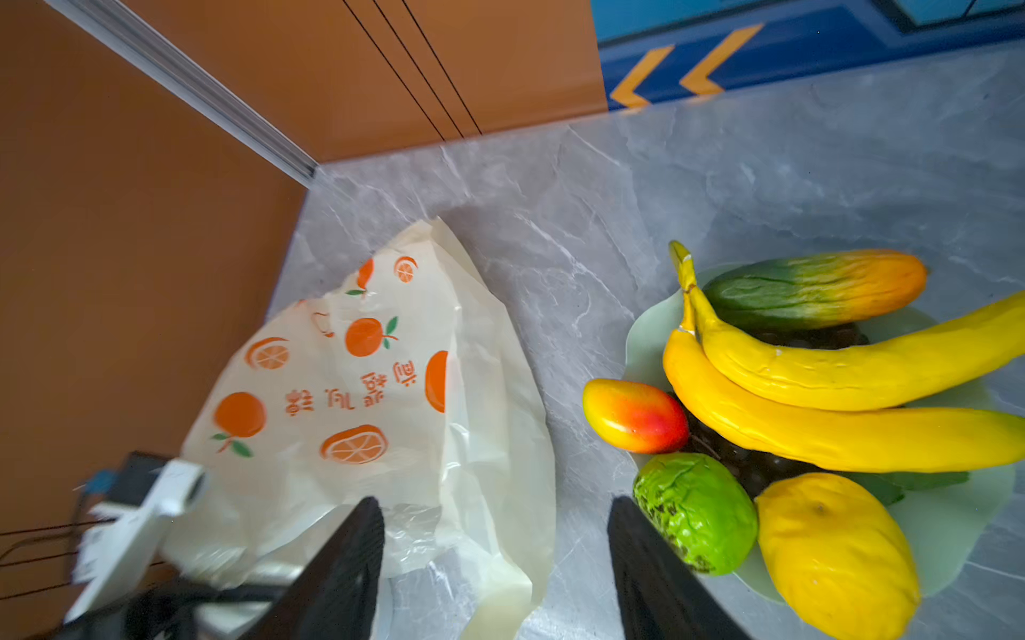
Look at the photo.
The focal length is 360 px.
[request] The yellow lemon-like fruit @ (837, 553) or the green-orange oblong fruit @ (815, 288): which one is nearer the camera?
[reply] the yellow lemon-like fruit
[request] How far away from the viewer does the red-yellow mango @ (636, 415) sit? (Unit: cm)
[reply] 27.0 centimeters
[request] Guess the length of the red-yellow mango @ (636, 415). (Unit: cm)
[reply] 7.8 centimeters
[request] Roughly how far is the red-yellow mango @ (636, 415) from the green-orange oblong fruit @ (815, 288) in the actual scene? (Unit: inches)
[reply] 5.7 inches
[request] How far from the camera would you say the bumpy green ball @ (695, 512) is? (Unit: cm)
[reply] 22.1 centimeters
